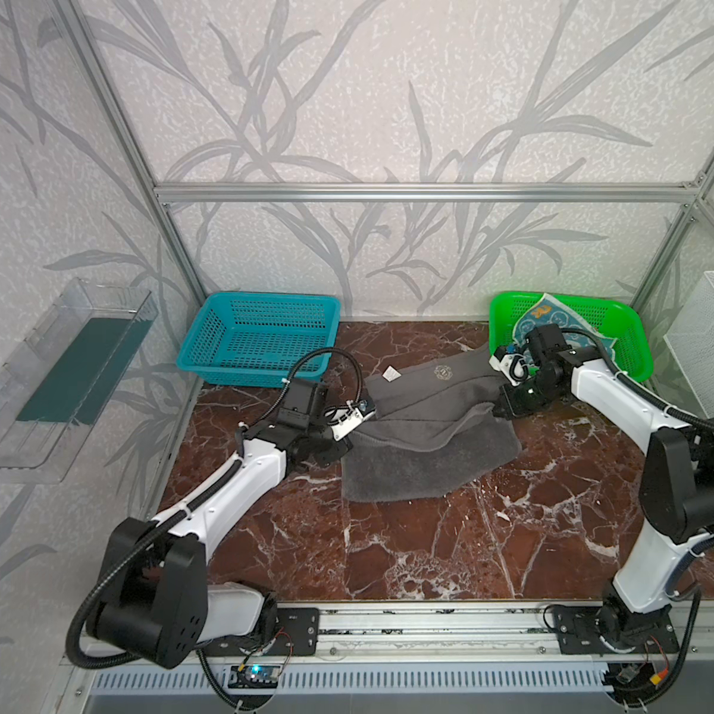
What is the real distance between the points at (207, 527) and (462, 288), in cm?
91.2
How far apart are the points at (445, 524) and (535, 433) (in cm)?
30.4
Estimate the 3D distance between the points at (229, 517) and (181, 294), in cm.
80.4
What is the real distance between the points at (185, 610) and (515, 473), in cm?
69.4
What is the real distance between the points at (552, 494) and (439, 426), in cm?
27.5
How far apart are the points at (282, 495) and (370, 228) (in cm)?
64.4
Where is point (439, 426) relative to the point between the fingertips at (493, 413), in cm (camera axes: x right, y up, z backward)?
-11.0, -3.6, -5.1
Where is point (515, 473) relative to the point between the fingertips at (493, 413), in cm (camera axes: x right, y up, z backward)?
5.3, -13.3, -2.5
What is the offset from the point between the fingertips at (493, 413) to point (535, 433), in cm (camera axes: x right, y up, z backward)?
11.6, -5.8, -8.8
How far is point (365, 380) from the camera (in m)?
1.098
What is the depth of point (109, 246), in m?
0.858
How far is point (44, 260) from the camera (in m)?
0.701
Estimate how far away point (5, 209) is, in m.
0.630
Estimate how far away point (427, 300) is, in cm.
123.5
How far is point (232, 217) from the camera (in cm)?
103.0
